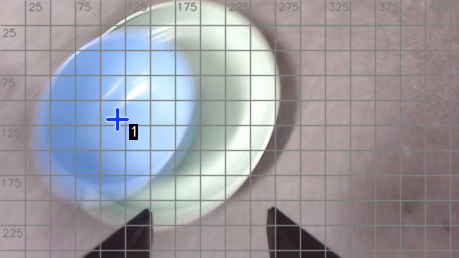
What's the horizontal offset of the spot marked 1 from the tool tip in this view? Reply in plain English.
8.4 cm to the left to line up with the spot marked 1.
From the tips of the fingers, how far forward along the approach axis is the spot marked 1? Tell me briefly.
Approx. 21.3 cm.
